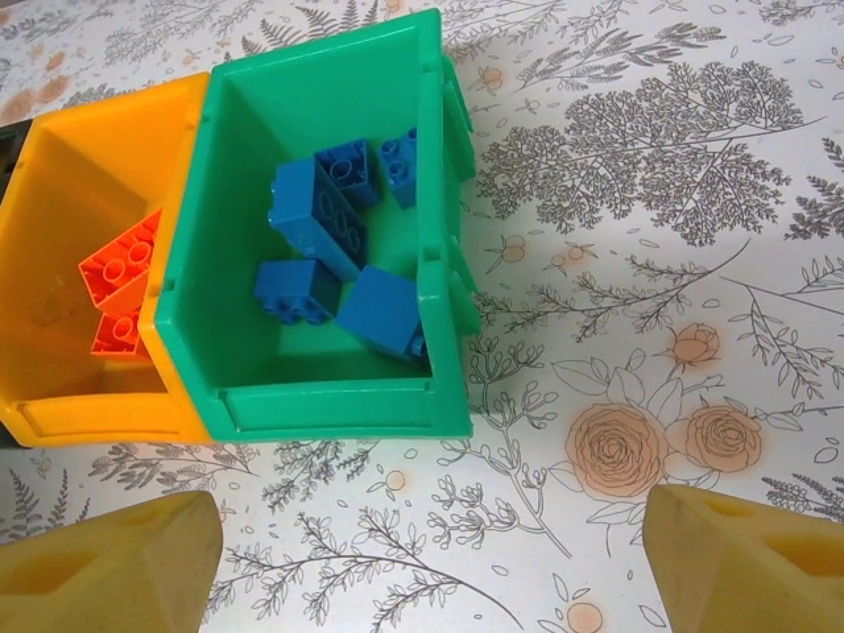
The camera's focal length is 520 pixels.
(1) If this photo were printed and then turned round through a full circle, which side would the red-orange lego at 115,273 be on, right or left?
Solution: Left.
(2) A puck slides from the yellow-orange bin at 103,164 horizontally toward the right border of the image. Will it go over the image's central vertical line?
Solution: Yes.
(3) Does moving the red-orange lego at 115,273 to the image centre require increasing its x-coordinate?
Solution: Yes.
